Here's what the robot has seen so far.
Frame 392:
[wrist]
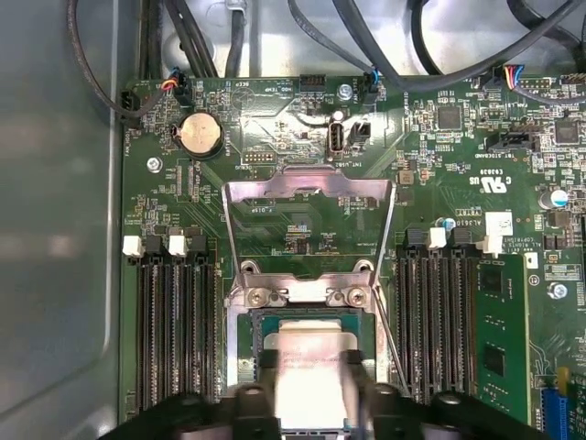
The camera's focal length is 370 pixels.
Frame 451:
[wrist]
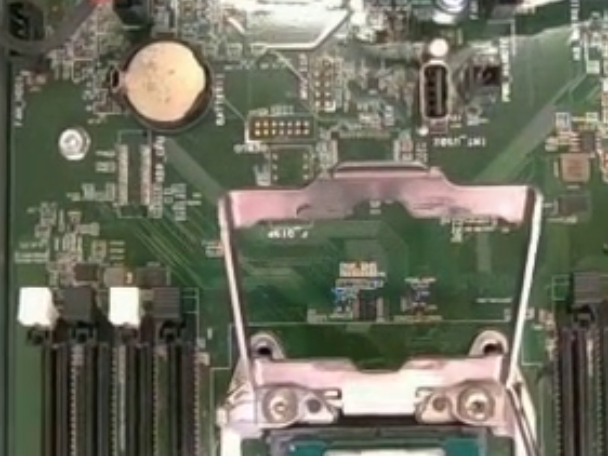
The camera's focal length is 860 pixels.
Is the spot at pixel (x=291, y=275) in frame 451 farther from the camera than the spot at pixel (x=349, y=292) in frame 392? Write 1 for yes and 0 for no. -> 1
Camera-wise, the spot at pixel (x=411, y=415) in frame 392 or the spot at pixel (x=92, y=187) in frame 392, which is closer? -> spot at pixel (x=411, y=415) in frame 392
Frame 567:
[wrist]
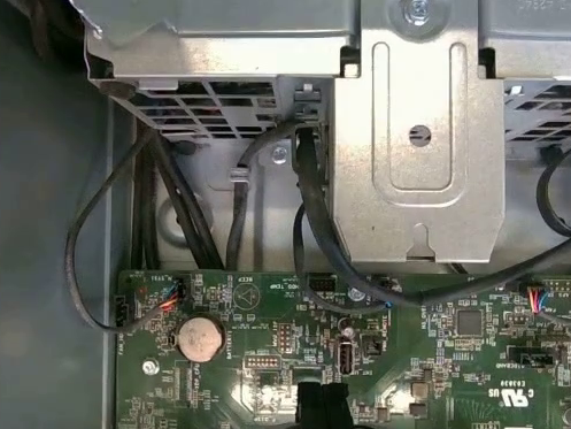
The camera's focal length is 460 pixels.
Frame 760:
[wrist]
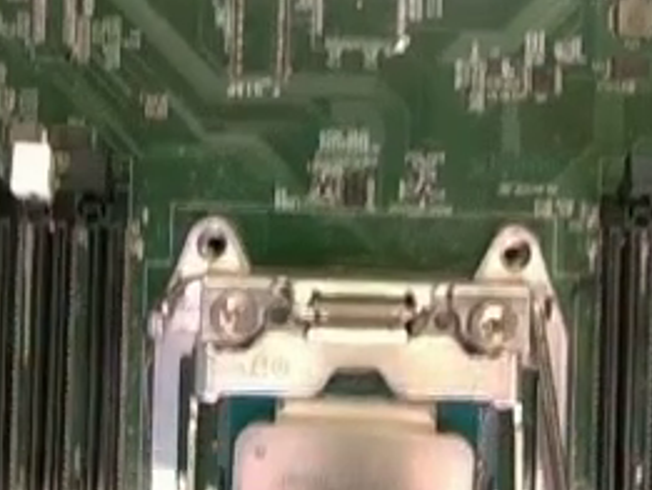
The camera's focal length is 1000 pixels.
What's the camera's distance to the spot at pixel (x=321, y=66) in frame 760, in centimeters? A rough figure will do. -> 18
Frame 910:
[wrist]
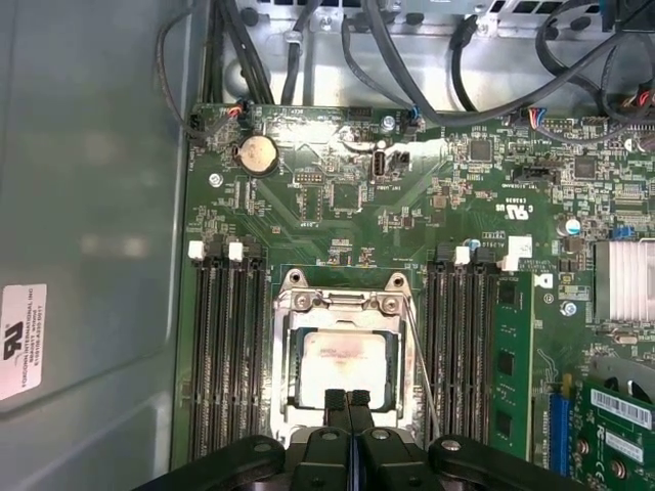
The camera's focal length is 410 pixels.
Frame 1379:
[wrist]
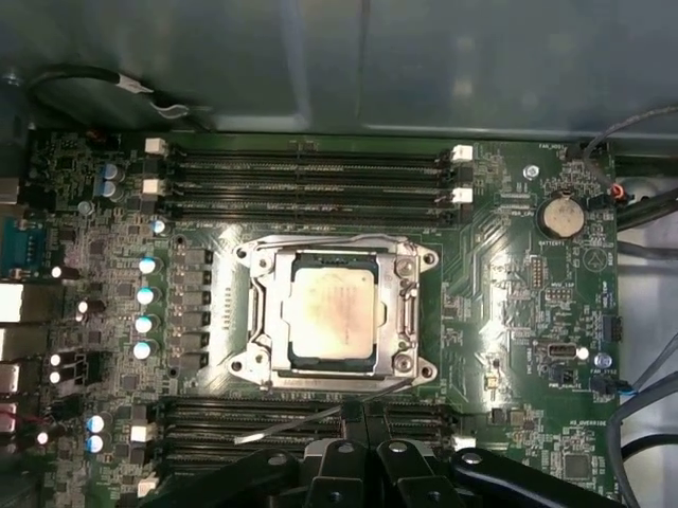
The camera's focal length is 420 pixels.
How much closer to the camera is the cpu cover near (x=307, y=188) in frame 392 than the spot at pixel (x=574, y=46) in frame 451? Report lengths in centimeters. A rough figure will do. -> 4
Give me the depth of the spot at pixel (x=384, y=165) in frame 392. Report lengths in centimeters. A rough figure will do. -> 18
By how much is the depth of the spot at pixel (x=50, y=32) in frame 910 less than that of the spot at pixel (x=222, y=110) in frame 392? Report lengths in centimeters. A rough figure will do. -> 6
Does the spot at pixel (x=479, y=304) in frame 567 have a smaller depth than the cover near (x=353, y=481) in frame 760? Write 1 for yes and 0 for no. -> 0
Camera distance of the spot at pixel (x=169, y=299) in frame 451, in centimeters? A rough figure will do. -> 20
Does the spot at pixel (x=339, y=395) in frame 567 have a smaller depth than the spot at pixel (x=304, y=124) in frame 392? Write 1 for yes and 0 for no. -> 1
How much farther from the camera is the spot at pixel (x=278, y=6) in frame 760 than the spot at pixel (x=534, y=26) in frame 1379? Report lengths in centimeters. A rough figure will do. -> 5
